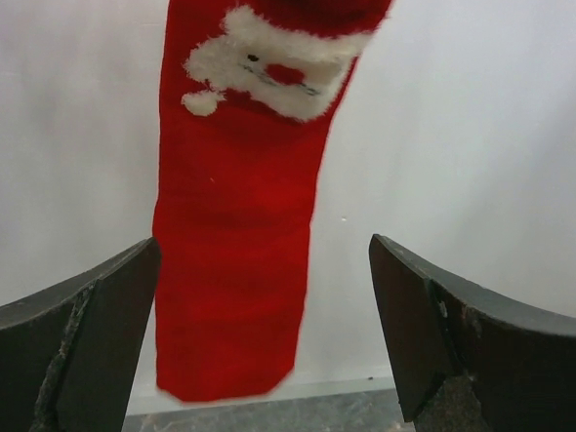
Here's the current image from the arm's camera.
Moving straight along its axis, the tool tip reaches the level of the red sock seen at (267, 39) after 2.2 centimetres.
